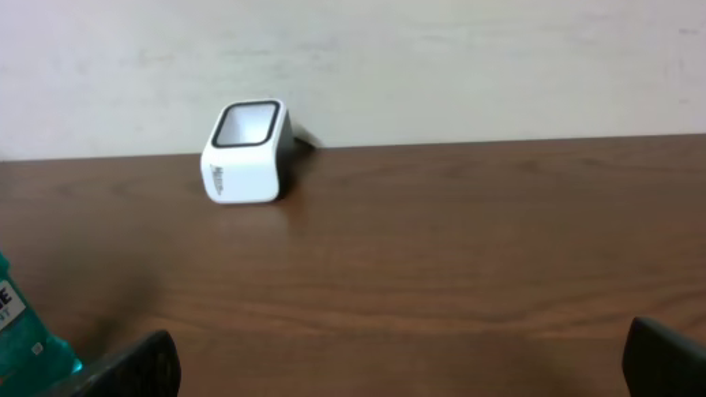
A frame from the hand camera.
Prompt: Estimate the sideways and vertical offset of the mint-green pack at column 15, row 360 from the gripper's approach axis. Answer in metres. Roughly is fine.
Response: 0.23 metres left, 0.12 metres down

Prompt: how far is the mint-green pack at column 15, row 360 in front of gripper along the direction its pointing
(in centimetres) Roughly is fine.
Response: 13 centimetres

